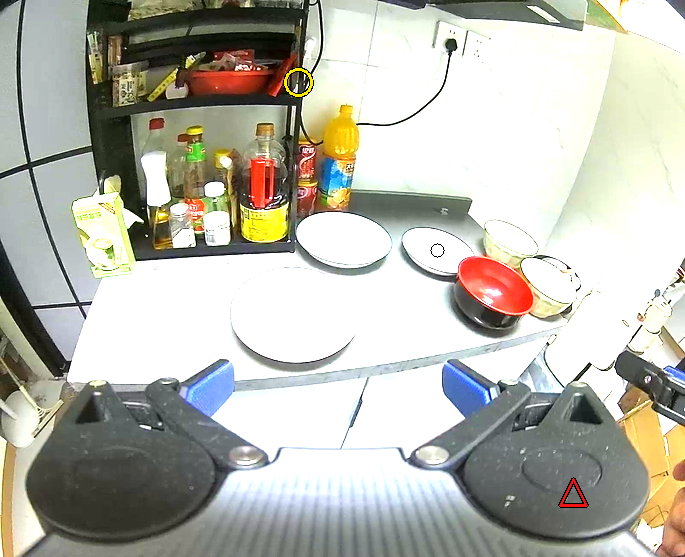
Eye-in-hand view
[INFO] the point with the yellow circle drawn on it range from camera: 18.6 in.
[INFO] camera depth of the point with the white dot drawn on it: 28.9 in.
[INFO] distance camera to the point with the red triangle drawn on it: 1.5 in.
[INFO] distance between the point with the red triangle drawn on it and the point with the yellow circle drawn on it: 23.5 in.
